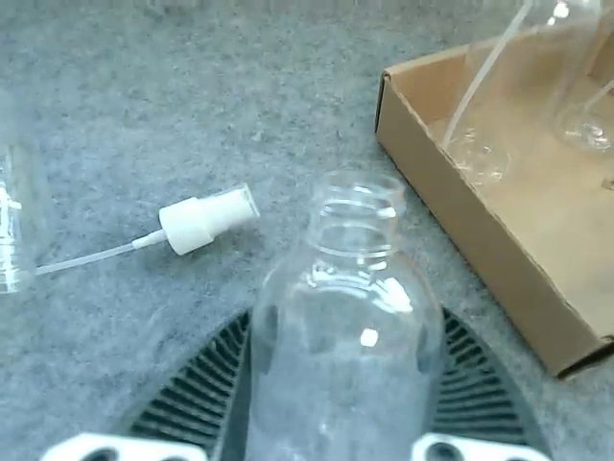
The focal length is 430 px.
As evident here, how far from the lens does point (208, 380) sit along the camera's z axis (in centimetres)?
9.1

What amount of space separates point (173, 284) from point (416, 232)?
115 millimetres

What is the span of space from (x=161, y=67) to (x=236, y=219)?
0.151 metres

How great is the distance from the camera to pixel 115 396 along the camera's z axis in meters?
0.166

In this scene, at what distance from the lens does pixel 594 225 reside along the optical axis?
20.8 cm

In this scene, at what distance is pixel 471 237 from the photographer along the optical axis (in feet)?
0.606

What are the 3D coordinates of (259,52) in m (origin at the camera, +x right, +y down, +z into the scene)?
(-0.040, -0.122, 0.296)

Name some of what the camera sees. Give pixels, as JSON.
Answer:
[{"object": "open bottle", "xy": [354, 250]}]

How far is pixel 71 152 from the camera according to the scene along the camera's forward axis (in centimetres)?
24.2

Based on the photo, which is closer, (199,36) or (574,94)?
(574,94)

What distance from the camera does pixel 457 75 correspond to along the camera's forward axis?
22.8cm

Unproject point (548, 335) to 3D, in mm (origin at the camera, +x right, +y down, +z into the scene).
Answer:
(84, 38, 158)

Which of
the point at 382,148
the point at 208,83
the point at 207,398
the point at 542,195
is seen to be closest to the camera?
the point at 207,398

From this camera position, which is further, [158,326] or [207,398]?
[158,326]

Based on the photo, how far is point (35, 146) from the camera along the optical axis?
0.245 meters

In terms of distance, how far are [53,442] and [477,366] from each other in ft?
0.497

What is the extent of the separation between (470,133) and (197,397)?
20.8 cm

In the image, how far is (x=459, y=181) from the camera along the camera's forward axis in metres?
0.178
